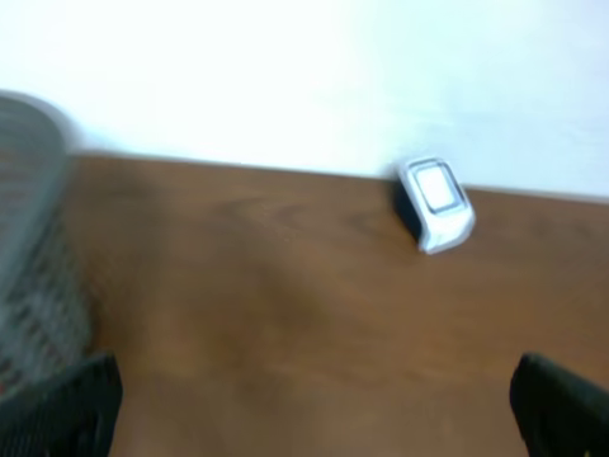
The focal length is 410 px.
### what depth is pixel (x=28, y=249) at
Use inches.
10.4

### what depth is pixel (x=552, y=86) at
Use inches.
22.9

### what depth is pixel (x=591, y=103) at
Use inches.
23.8

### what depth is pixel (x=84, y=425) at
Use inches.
3.4

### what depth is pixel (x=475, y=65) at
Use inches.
21.8

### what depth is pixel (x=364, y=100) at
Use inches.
23.4

